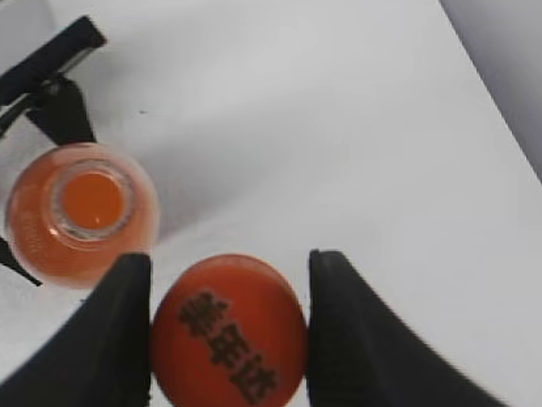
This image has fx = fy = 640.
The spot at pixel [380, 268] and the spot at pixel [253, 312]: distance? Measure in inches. Roughly 15.2 inches.
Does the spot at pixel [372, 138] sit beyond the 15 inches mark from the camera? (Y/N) Y
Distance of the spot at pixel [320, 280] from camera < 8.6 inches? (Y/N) Y
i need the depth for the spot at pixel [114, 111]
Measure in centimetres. 44.5 centimetres, roughly.
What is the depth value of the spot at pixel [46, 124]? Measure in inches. Around 13.0 inches.
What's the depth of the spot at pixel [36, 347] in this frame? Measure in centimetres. It's about 41.4 centimetres away.
